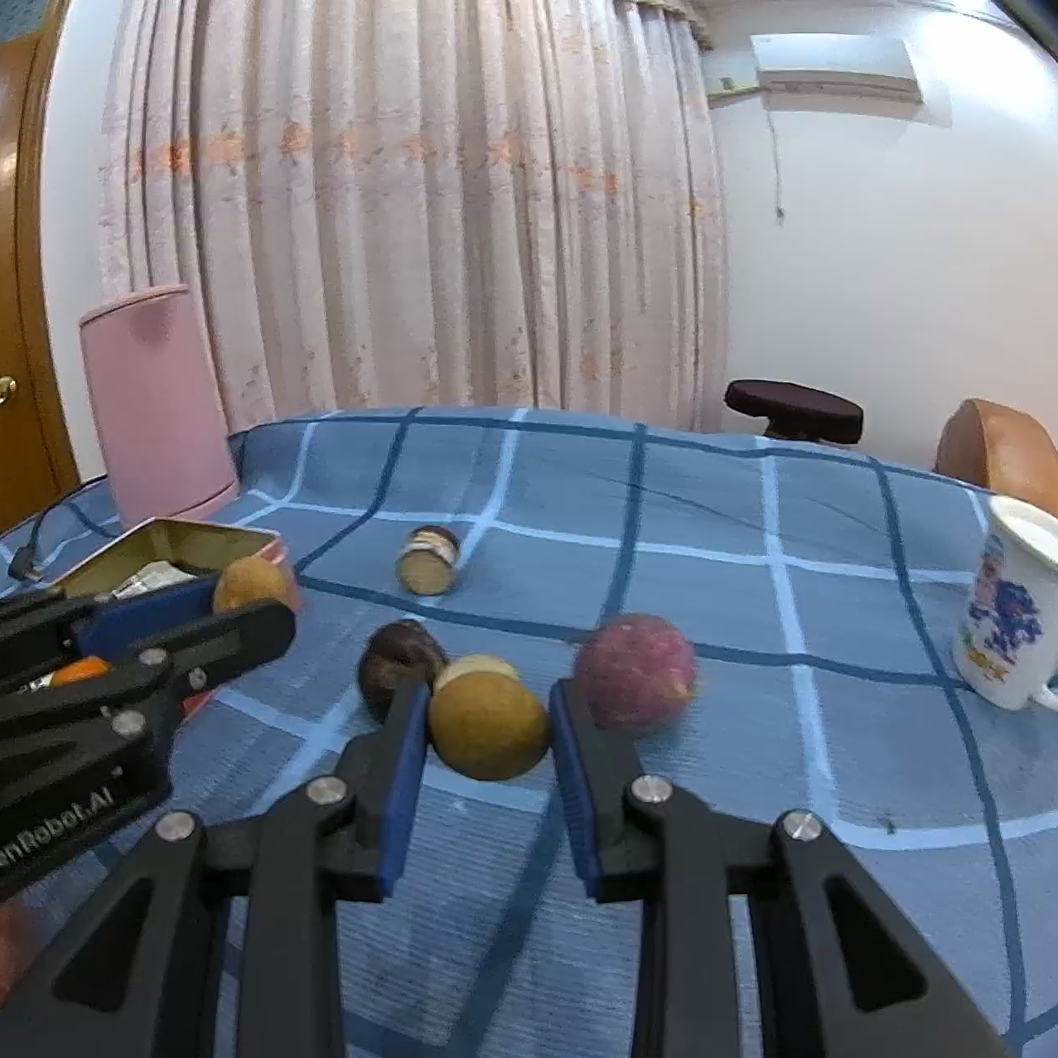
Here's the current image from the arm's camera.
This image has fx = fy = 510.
1. Of the pink kettle or the purple fruit at column 635, row 672, which would a right-moving sweep hit last?
The purple fruit.
2. If you nudge a selection box from the purple fruit at column 635, row 672 to the pink kettle on this image using arrow keys, do you press right or left?
Left.
3. A rangefinder aimed at the purple fruit at column 635, row 672 accidentally measured the pink kettle instead. Is the resulting reading for the purple fruit at column 635, row 672 too low or too high?
Too high.
